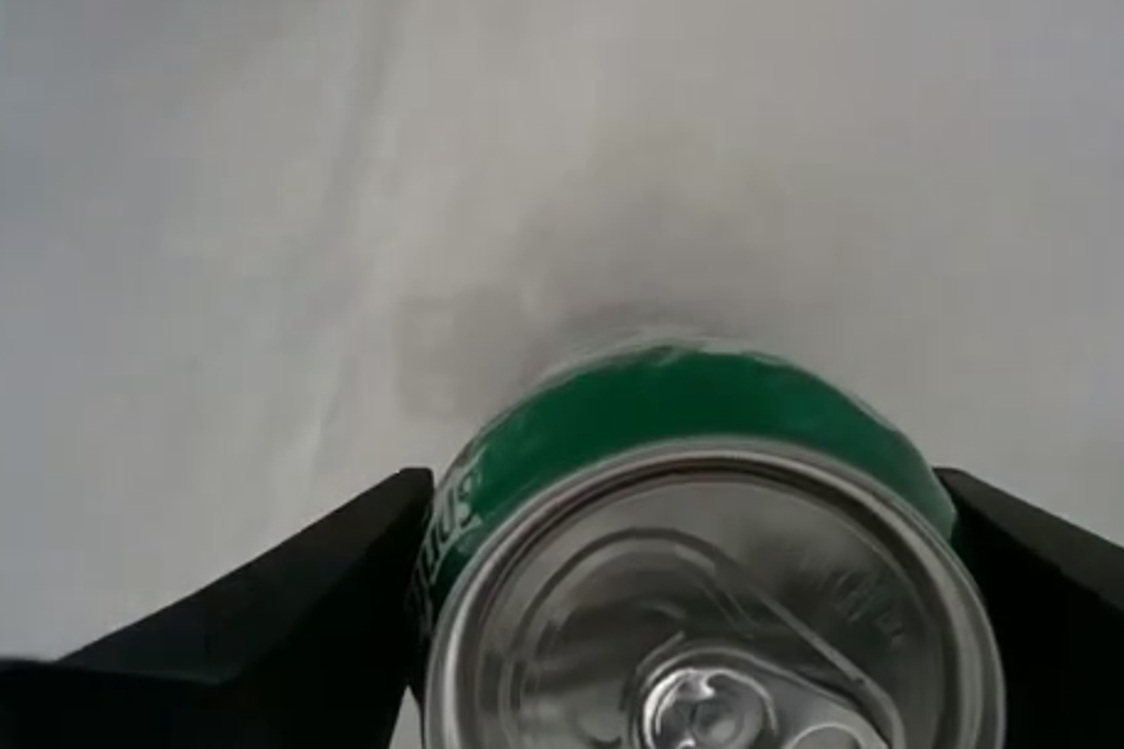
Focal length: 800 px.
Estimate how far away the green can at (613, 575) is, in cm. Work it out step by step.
Physical size ≈ 5.7 cm
Endpoints: (417, 575), (969, 575)
Size in pixels = 969 - 417 = 552 px
Depth = focal length × physical size / size in pixels = 800 × 5.7 / 552 = 8.3 cm
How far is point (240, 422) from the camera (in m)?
0.21
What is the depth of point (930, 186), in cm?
19.9
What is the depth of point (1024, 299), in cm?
20.3
